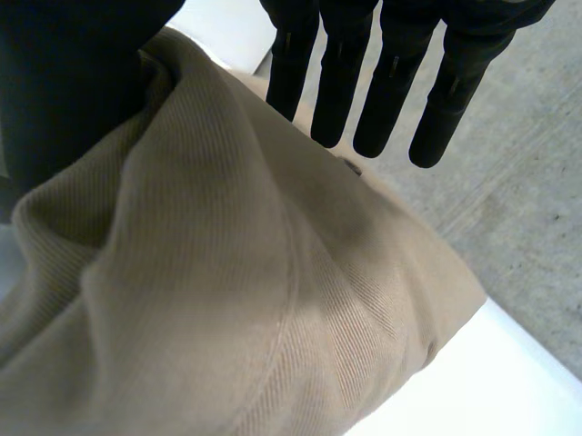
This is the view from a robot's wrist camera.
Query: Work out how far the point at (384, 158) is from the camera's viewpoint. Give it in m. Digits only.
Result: 0.679
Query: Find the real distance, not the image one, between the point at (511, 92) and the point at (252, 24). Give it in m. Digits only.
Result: 0.525
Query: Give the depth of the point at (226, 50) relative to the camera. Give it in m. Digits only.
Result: 0.774
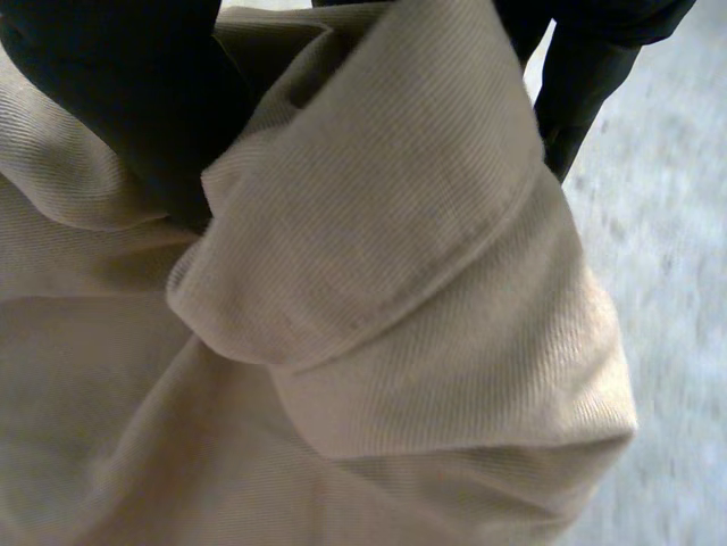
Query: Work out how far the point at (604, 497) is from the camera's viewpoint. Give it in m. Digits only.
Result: 0.431
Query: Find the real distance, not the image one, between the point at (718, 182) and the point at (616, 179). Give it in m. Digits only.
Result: 0.163
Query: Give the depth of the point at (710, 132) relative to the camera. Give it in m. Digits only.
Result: 0.684
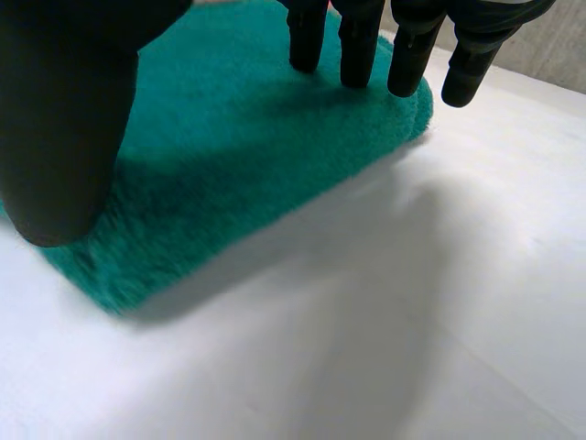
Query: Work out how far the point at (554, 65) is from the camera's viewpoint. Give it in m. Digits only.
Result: 0.509
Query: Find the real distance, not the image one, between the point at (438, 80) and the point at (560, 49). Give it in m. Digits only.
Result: 0.252
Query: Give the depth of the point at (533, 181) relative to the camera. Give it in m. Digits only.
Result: 0.220
